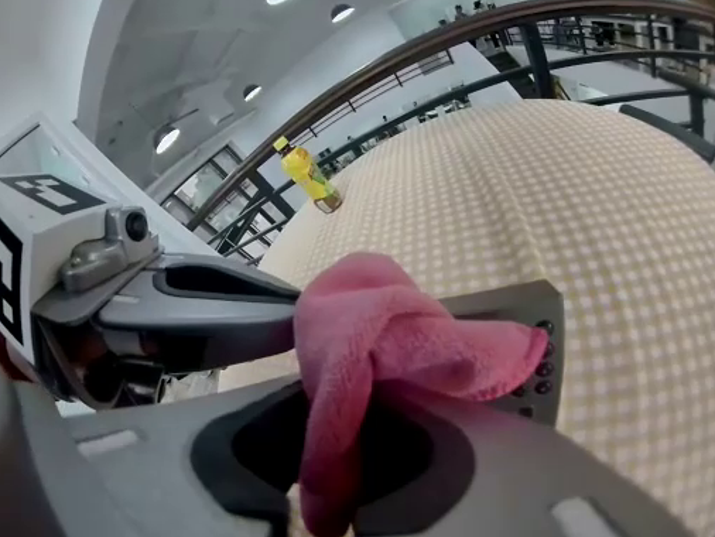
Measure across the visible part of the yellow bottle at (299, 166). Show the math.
Real size ≈ 21.8 cm
Edges: (278, 138), (333, 210)
Apparent size = sqrt((333 - 278)^2 + (210 - 138)^2) = 91 px
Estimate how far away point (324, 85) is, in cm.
540.3
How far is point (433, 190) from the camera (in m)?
0.352
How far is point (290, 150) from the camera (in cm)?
43.9
